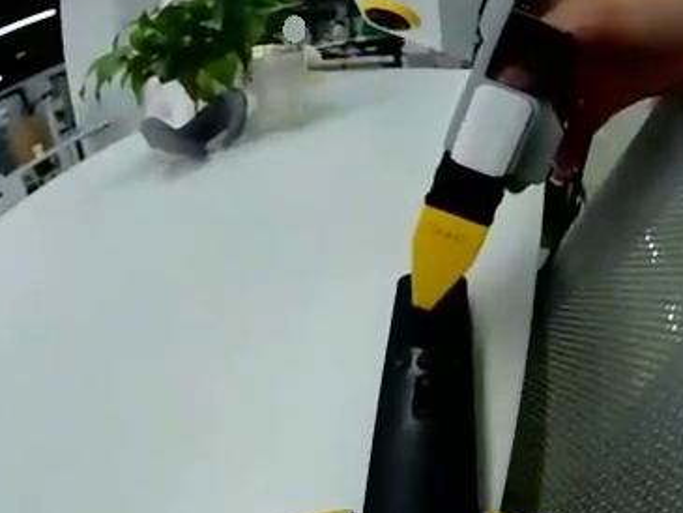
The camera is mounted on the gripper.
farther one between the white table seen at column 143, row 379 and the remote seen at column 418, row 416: The white table
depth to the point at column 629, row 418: 10.2 cm
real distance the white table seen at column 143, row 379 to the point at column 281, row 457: 10.2 cm
